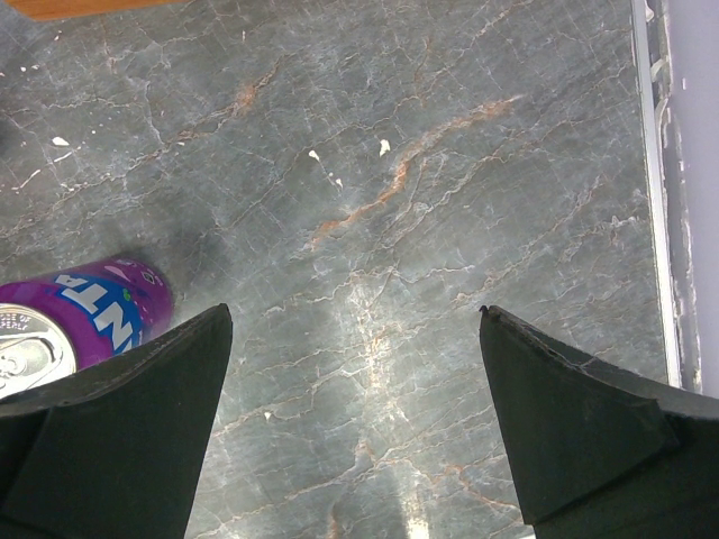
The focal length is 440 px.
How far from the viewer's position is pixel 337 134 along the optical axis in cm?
29.1

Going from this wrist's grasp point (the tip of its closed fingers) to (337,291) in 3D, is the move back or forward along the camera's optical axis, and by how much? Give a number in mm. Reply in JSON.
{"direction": "forward", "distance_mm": 158}

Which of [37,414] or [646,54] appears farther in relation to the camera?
[646,54]

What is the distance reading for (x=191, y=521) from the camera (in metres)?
0.323

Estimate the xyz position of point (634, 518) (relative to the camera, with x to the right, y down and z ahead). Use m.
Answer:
(0.044, 0.039, 0.069)

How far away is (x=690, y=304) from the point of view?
0.386 metres

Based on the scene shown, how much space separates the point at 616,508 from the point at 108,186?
31.0 centimetres

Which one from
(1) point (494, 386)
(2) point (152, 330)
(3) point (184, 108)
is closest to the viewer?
(1) point (494, 386)

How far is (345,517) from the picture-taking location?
33.4 cm

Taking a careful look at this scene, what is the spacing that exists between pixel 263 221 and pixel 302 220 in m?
0.026

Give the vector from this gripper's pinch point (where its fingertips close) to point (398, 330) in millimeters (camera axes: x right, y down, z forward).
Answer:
(30, 26, 166)

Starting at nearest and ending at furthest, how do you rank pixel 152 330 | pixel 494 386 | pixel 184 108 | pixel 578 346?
pixel 494 386
pixel 152 330
pixel 184 108
pixel 578 346

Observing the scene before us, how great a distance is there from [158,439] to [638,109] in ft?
1.165

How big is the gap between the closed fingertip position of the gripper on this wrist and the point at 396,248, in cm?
16.2

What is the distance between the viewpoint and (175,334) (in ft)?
0.384

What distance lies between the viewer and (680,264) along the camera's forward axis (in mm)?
379

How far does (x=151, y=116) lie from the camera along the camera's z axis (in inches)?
10.99

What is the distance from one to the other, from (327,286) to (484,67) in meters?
0.183

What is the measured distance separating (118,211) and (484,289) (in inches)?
10.07

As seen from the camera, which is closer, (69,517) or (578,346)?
(69,517)

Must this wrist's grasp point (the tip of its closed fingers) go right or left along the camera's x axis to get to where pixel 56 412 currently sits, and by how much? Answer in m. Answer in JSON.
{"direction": "left", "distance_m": 0.045}

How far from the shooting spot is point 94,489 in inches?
2.96

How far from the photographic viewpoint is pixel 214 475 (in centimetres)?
31.9

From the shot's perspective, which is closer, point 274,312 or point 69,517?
point 69,517

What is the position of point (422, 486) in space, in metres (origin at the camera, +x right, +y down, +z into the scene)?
(0.049, 0.166, 0.336)

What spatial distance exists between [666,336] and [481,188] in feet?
0.622

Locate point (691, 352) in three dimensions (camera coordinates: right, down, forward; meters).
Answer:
(0.302, 0.074, 0.395)
